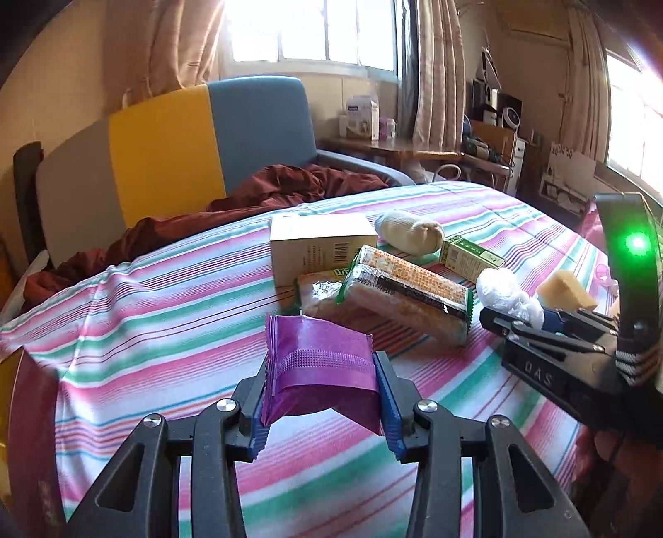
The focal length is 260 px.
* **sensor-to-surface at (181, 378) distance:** 15.4 cm
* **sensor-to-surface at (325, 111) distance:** 110.4 cm
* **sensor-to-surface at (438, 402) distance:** 14.0 cm
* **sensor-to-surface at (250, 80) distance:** 66.8 cm
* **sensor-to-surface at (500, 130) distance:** 138.8 cm
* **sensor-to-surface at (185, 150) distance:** 65.5 cm
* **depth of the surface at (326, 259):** 23.1 cm
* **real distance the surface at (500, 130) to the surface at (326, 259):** 221.8 cm
